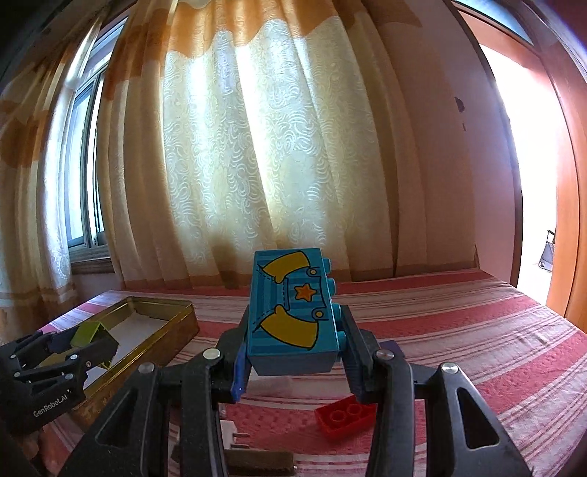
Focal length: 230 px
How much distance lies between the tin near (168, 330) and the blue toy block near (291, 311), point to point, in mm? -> The distance is about 264 millimeters.
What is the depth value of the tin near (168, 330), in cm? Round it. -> 27 centimeters or so.
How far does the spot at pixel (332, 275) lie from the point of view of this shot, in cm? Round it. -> 52 centimeters, roughly.
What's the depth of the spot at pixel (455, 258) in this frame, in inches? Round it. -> Roughly 19 inches.
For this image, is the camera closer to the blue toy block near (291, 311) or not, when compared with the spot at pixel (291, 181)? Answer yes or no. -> Yes.
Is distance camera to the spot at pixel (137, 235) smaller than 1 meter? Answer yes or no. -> Yes.
